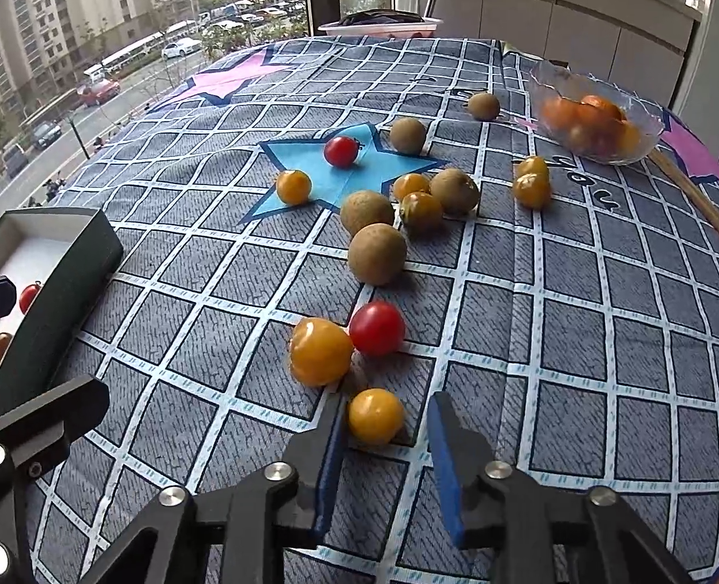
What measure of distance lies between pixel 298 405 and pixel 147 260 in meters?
0.13

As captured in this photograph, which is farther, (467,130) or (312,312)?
(467,130)

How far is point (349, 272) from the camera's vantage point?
0.17 metres

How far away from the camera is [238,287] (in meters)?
0.17

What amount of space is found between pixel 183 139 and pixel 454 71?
30.5 centimetres

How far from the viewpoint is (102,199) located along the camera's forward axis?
0.23 metres

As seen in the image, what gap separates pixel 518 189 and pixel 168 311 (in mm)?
201

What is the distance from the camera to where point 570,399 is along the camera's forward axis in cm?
12.0

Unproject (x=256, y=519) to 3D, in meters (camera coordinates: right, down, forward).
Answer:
(-0.022, 0.046, 0.060)

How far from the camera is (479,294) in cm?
15.4

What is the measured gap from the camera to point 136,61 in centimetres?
292.2

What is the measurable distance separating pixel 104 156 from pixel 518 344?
429 mm

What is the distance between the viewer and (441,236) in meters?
0.18

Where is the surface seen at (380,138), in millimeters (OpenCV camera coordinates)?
(14, -111, 241)

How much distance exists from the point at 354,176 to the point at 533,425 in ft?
0.57

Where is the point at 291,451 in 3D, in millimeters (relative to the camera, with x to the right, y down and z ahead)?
(-19, 42, 87)

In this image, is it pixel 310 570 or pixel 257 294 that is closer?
pixel 310 570

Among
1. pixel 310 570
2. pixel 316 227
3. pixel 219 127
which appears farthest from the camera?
pixel 219 127

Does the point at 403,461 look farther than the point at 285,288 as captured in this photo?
No

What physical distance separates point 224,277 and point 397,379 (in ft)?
0.33

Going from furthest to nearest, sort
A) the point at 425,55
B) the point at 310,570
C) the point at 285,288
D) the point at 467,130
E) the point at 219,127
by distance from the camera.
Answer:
the point at 425,55 > the point at 219,127 > the point at 467,130 > the point at 285,288 > the point at 310,570

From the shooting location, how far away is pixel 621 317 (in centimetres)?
14.0

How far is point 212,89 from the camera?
0.38 metres
